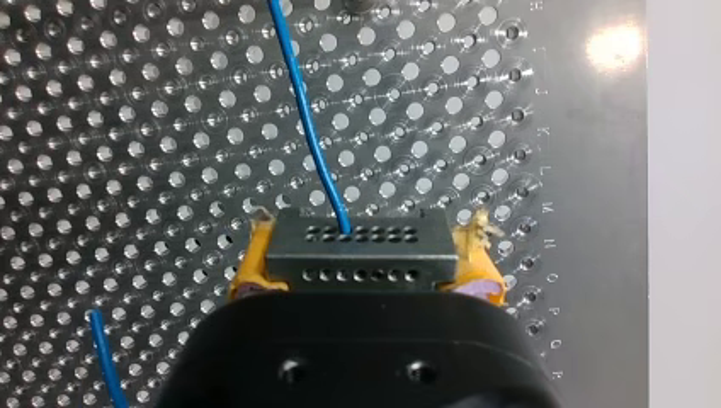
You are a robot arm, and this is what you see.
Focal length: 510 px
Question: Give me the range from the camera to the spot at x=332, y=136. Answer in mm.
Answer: The depth is 275 mm.

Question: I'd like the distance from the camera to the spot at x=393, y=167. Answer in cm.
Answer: 27.5 cm from the camera.

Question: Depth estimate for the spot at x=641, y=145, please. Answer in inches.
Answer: I'd say 10.1 in.

